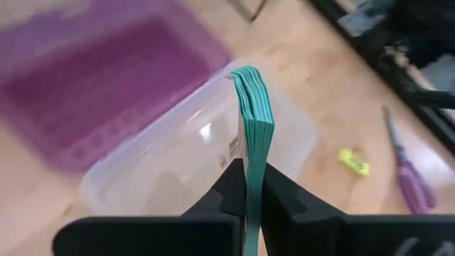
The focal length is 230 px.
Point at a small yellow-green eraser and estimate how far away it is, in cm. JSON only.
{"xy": [348, 158], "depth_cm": 31.9}
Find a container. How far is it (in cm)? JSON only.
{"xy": [155, 175], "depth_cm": 20.8}
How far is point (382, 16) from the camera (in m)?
0.449
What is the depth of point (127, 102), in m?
0.227
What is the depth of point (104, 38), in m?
0.245
